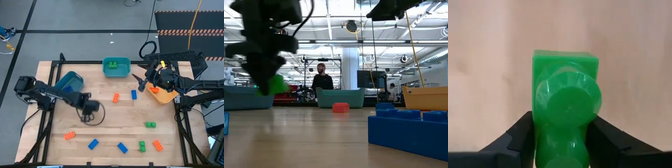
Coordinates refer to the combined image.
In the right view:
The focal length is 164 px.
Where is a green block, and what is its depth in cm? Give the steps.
Position in the image: (565, 114)
Edge pixels: (532, 115), (596, 115)
Apparent size = 596 − 532 = 64 px
Actual size ≈ 3.1 cm
Depth = focal length × actual size ÷ apparent size = 164 × 3.1 ÷ 64 = 7.9 cm
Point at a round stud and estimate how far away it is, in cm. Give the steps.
Position in the image: (569, 105)
Edge pixels: (536, 99), (600, 99)
Apparent size = 600 − 536 = 64 px
Actual size ≈ 3.0 cm
Depth = focal length × actual size ÷ apparent size = 164 × 3.0 ÷ 64 = 7.7 cm
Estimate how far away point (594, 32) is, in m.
0.149
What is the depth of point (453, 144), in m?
0.181
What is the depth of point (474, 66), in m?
0.169
